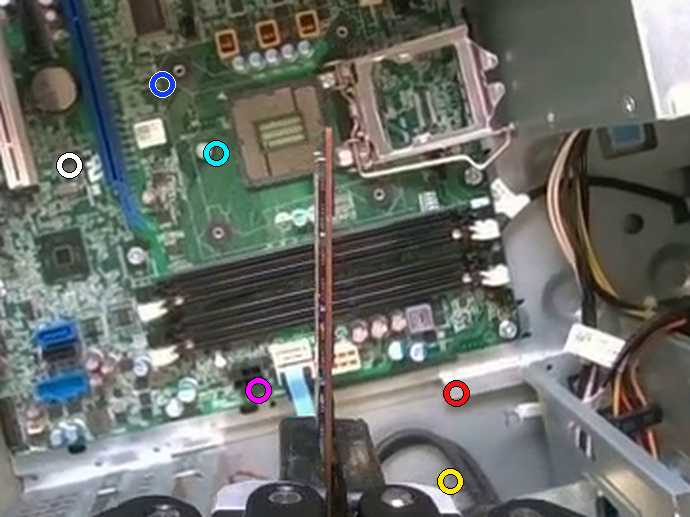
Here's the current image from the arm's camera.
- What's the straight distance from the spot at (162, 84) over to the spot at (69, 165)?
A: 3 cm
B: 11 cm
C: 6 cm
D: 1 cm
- C: 6 cm
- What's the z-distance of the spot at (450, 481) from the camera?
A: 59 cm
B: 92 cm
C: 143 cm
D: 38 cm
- D: 38 cm
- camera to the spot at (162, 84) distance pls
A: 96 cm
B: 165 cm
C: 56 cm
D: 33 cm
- D: 33 cm
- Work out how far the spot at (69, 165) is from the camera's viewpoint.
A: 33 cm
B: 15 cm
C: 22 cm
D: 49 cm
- A: 33 cm
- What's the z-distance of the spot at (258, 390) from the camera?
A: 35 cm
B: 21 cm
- A: 35 cm
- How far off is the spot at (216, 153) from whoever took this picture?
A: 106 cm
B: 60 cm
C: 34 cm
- C: 34 cm
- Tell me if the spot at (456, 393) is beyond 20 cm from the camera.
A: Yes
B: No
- A: Yes
